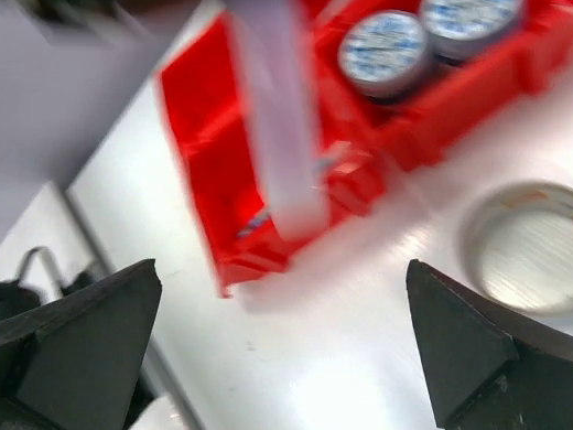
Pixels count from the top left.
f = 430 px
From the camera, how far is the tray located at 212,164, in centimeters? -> 40.3
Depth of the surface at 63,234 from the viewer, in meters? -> 0.585
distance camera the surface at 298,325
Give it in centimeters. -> 37.0
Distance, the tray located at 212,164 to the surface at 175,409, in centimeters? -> 23.1
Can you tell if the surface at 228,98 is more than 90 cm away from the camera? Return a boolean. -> False
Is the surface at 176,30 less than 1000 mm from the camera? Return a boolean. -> True
